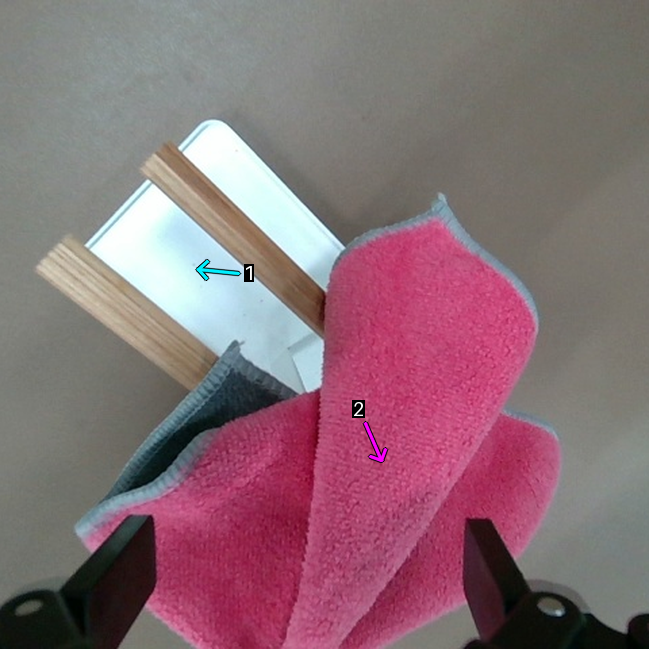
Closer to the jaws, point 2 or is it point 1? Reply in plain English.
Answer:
Looks like point 2.
